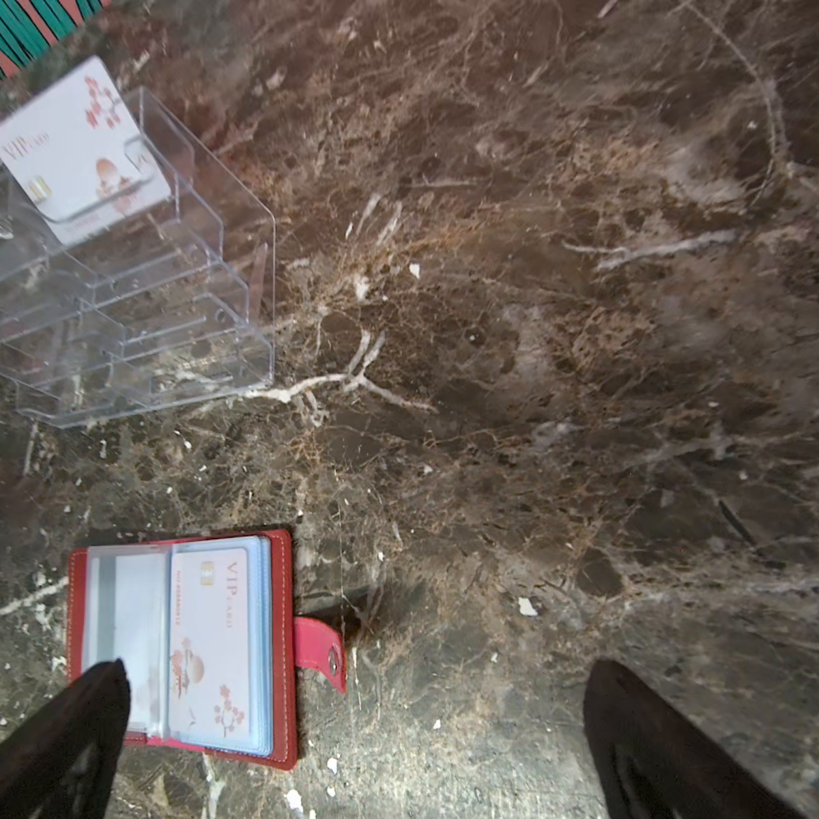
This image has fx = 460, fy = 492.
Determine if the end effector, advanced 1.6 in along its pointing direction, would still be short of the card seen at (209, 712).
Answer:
yes
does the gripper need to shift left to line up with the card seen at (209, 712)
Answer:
yes
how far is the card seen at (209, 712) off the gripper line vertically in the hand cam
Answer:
down by 6 in
